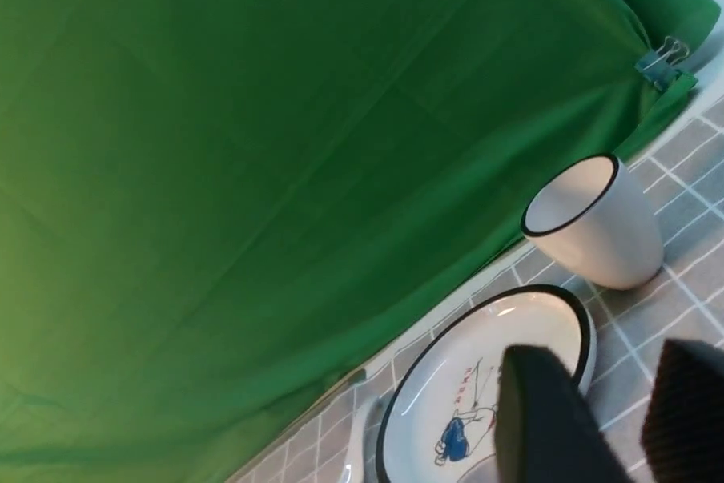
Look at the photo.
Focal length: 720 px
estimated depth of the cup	46.0 cm
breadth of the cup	9.4 cm
